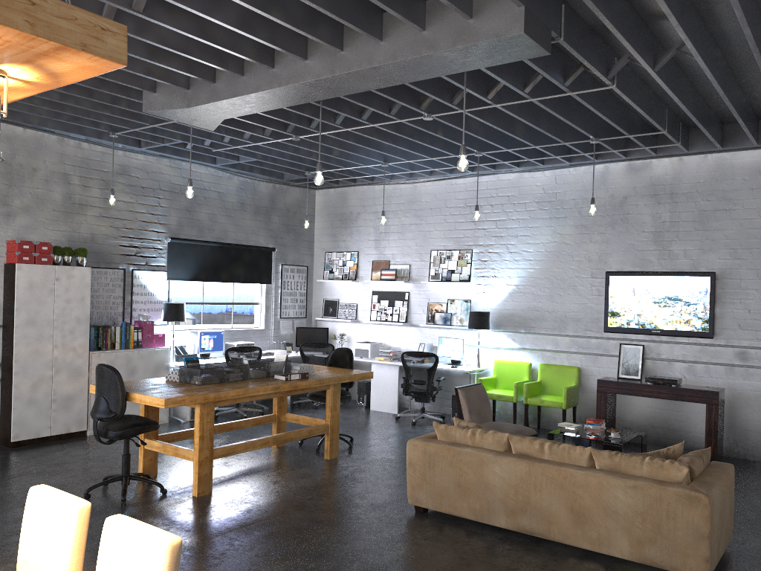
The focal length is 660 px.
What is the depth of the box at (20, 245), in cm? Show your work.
Edges: (6, 245), (34, 246)
True size ≈ 31.7 cm
Apparent size = √((34 − 6)² + (246 − 245)²) = 28 px
Depth = focal length × true size ÷ apparent size = 660 × 31.7 ÷ 28 = 747.2 cm
